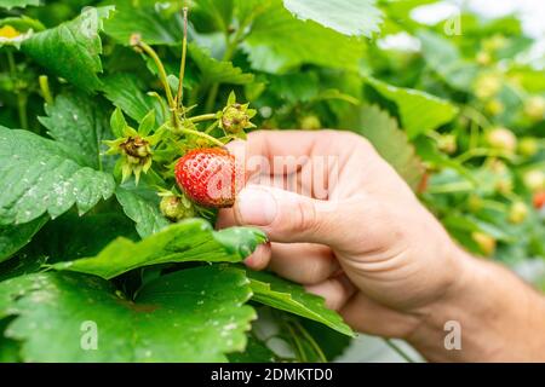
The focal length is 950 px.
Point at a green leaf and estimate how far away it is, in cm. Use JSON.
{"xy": [170, 248], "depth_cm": 43.9}
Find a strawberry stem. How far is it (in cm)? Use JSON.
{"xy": [183, 63], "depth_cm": 43.9}
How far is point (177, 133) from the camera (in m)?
0.456
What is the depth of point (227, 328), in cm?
43.1
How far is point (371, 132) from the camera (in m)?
0.637
